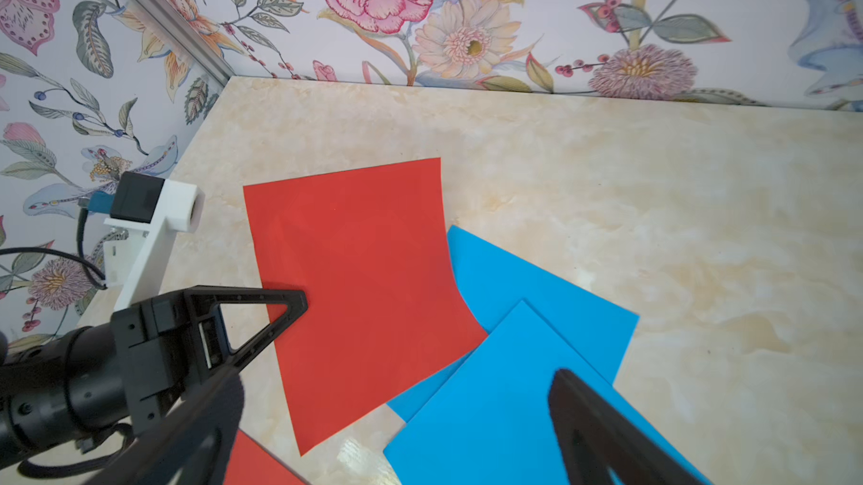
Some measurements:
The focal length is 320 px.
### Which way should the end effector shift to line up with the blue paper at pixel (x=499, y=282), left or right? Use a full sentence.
The blue paper at pixel (x=499, y=282) is positioned to the gripper's right.

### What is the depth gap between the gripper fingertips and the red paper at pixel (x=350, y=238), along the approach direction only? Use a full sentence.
Measured along the approach axis, the fingertips are short of the red paper at pixel (x=350, y=238) by 16.1 centimetres.

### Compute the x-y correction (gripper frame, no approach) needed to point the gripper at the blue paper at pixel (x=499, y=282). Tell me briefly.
Shift 10.5 centimetres to the right and 12.1 centimetres down.

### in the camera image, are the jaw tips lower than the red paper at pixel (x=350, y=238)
Yep.

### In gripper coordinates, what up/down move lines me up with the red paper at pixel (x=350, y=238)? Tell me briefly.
You'd move 4.5 centimetres down.

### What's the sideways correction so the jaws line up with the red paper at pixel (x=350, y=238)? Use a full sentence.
The lateral shift required before the jaws line up with the red paper at pixel (x=350, y=238) is 4.0 centimetres to the left.

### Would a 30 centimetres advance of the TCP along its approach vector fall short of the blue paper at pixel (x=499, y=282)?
Nope

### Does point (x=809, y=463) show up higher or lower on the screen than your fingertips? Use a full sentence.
Point (x=809, y=463) is lower in the picture.

